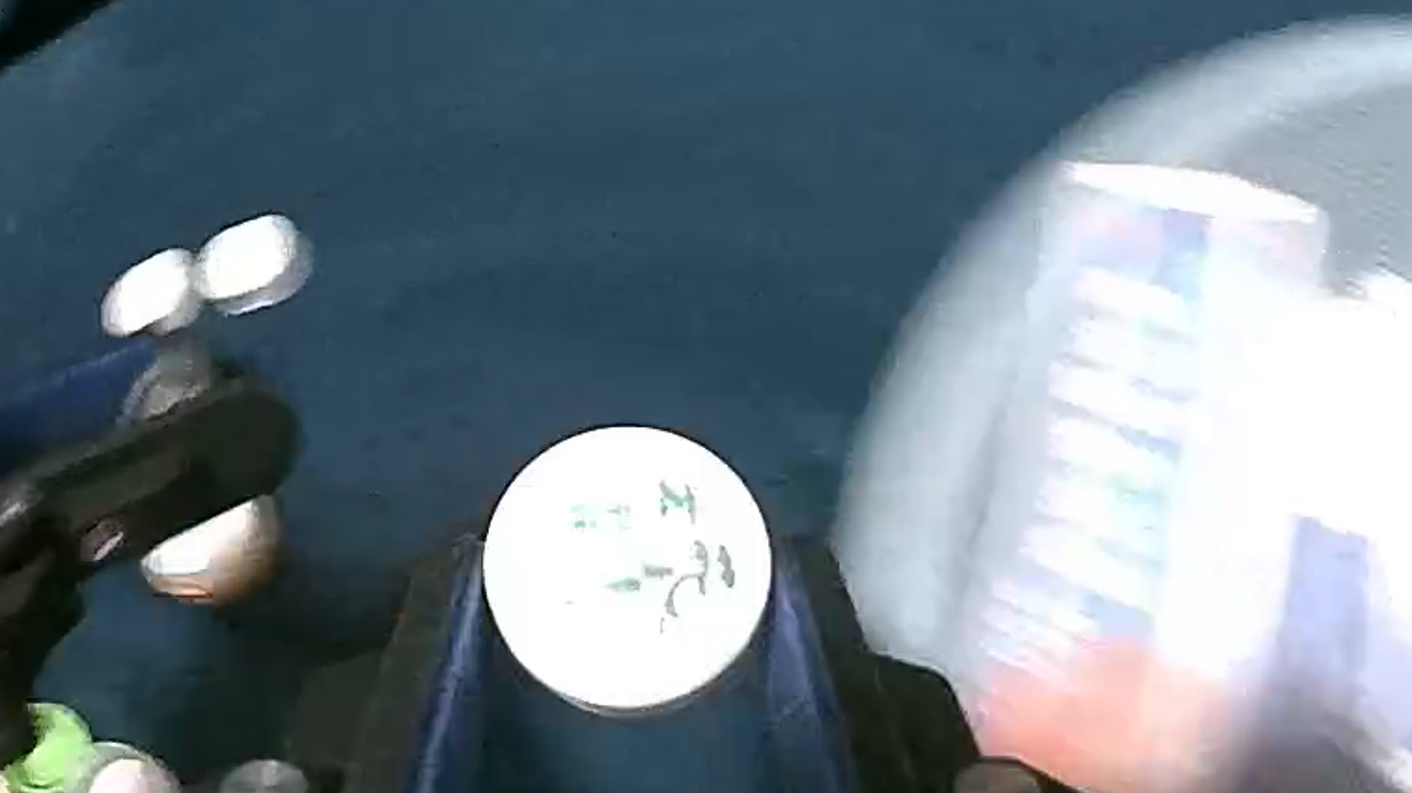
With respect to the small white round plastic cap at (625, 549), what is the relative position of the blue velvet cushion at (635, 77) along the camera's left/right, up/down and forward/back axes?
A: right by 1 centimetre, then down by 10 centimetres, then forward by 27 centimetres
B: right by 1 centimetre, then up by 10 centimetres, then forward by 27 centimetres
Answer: B: right by 1 centimetre, then up by 10 centimetres, then forward by 27 centimetres
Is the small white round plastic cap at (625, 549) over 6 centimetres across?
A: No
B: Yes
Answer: A: No
